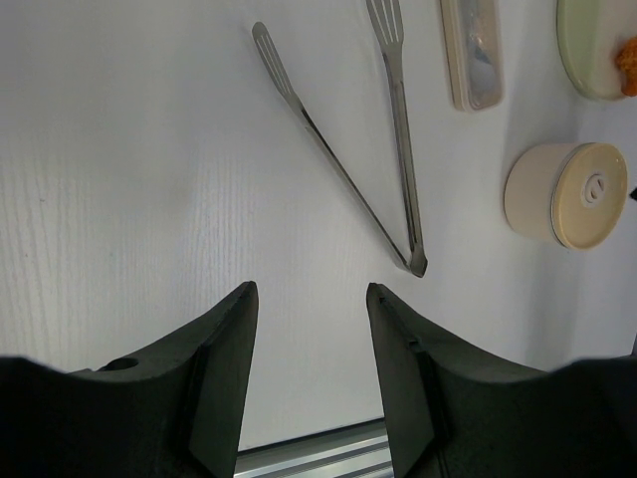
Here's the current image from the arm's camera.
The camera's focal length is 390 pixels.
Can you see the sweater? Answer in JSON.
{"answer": false}
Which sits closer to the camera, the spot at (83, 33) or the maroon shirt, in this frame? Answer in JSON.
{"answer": null}
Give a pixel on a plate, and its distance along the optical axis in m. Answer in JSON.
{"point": [582, 51], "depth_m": 0.44}
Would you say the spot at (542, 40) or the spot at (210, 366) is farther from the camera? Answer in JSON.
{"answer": "spot at (542, 40)"}
